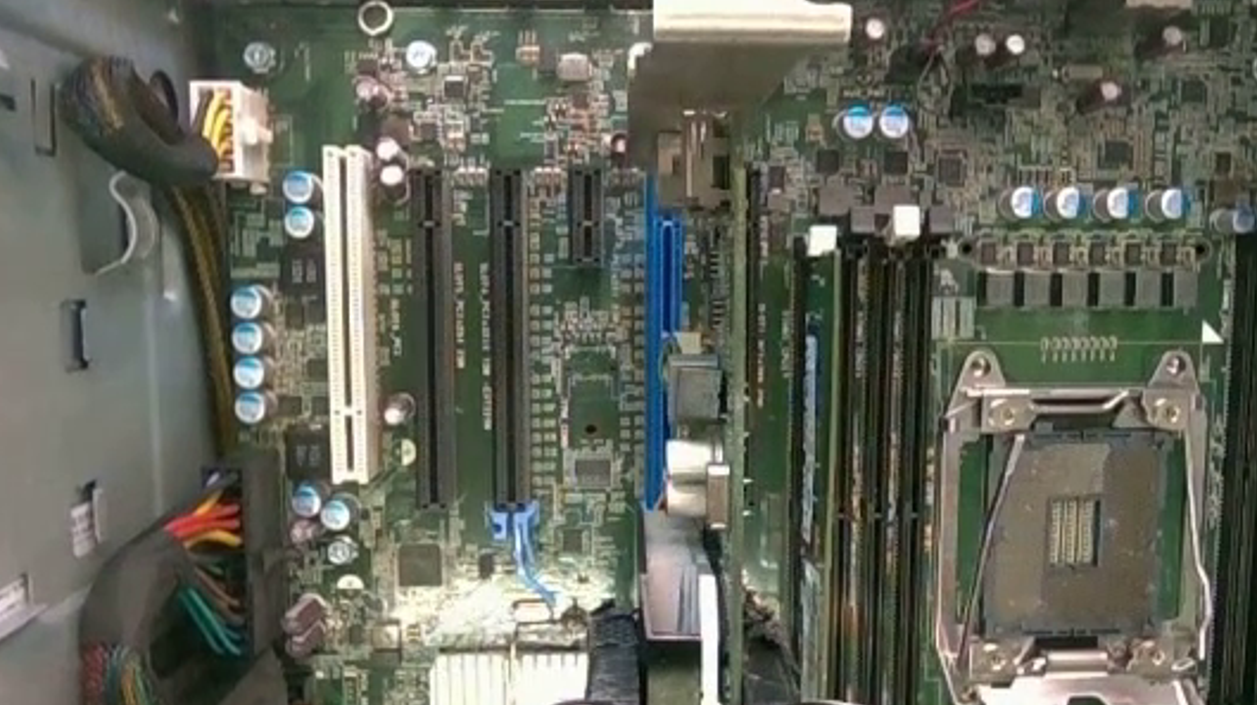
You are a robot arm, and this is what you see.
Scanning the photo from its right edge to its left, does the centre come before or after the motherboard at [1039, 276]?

after

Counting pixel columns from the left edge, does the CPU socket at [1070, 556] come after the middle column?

yes

